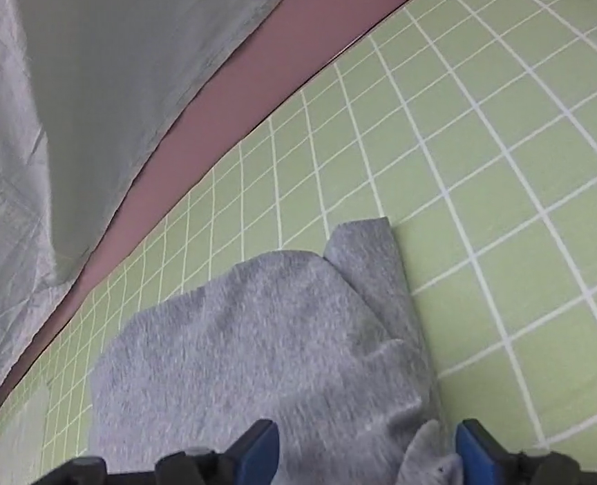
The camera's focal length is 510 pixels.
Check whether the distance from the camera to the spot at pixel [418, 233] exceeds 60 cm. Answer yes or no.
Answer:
no
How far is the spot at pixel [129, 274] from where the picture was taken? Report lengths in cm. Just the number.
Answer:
52.8
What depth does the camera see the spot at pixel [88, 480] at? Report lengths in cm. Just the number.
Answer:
8.1
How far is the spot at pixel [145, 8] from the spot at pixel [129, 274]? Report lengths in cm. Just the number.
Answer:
26.9
